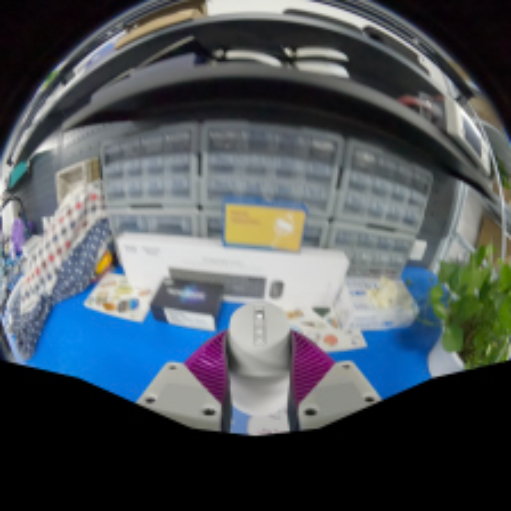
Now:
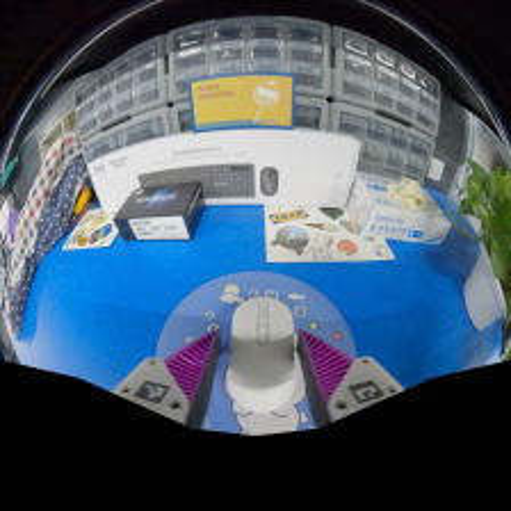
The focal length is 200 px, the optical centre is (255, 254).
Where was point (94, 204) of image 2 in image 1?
[116, 269]
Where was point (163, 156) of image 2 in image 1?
[194, 258]
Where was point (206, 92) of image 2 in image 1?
[237, 216]
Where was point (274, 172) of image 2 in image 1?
[281, 284]
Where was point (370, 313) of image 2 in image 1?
hidden
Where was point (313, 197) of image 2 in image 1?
[308, 299]
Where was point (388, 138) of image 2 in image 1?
[375, 245]
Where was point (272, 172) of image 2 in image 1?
[280, 284]
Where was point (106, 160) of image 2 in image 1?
[138, 244]
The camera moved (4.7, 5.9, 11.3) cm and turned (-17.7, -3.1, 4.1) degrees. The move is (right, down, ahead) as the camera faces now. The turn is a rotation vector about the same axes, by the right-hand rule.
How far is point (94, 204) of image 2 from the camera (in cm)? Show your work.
Match in image 1: (116, 269)
Lens distortion: too large to triangulate
Depth by eye ≈ 41.3 cm
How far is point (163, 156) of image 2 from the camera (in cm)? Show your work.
Match in image 1: (194, 258)
Lens distortion: too large to triangulate
Depth by eye ≈ 28.1 cm
